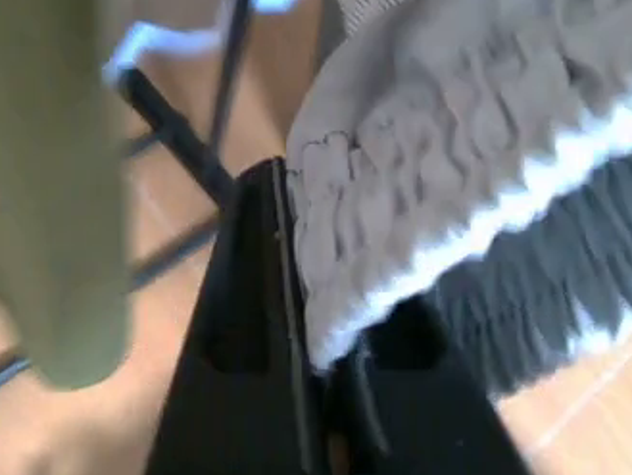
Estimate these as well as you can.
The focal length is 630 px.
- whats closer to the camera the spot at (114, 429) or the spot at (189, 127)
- The spot at (114, 429).
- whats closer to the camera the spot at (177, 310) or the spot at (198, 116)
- The spot at (177, 310).
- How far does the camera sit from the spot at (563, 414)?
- About 86.6cm.
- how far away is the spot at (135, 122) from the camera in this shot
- About 88.6cm.
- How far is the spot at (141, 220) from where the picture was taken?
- About 82.1cm.
